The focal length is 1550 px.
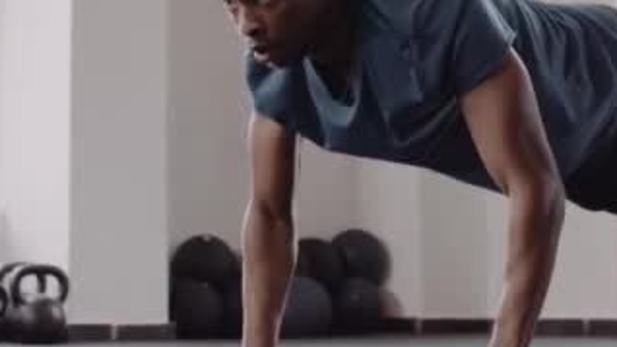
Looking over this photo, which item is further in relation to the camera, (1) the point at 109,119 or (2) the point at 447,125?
(1) the point at 109,119

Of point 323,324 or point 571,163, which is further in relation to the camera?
point 323,324

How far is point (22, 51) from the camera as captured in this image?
5991 mm

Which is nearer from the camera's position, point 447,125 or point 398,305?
point 447,125

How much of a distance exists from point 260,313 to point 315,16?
1.79 ft

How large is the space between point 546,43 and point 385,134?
327 millimetres

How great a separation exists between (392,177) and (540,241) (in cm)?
469

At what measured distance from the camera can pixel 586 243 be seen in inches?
235

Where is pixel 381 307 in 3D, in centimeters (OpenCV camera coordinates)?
(32, 58, 676)

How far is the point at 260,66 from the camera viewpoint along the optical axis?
2456 millimetres

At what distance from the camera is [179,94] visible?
21.3 ft

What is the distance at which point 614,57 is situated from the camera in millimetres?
2630

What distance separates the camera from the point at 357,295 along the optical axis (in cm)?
651

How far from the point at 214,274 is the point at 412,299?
1031 millimetres

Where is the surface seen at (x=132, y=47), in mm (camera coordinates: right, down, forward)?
(-665, -478, 5912)

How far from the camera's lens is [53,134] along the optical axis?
5.82 meters

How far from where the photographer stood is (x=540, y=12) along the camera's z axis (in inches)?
99.8

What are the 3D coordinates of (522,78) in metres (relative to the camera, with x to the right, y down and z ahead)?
(0.30, -0.13, 2.19)

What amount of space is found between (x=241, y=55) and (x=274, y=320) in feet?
14.1

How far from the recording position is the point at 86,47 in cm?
578

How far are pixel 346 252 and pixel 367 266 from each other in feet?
0.39
